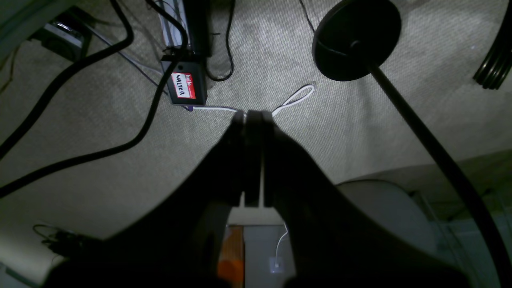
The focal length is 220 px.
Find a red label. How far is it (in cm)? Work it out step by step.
Location: (186, 85)
Endpoints: (180, 72), (186, 98)
Span in the image = sqrt((186 - 180)^2 + (98 - 72)^2) = 27 px
Physical span: about 6.8 cm
Depth = focal length * physical span / span in the image = 220 * 6.8 / 27 = 55.4 cm
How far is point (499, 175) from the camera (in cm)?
108.4
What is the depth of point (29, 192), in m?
0.97
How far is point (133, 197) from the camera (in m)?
1.05
